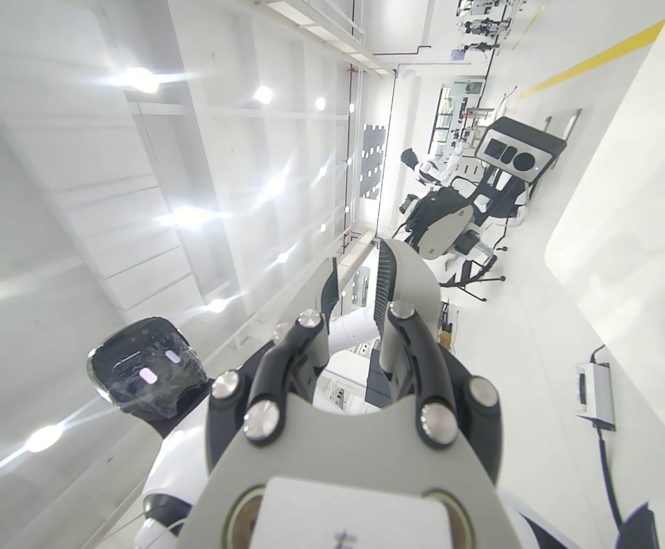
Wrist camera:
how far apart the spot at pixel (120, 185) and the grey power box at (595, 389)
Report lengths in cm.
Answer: Approx. 443.1 centimetres
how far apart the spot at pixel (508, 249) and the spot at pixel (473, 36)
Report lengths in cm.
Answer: Approx. 690.3 centimetres
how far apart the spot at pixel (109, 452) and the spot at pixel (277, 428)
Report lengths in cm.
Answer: Approx. 598.9 centimetres
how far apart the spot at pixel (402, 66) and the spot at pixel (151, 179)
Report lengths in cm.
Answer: Approx. 758.3 centimetres
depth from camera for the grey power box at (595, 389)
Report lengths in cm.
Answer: Approx. 111.7 centimetres
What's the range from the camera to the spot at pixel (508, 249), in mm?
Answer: Approx. 2817 millimetres
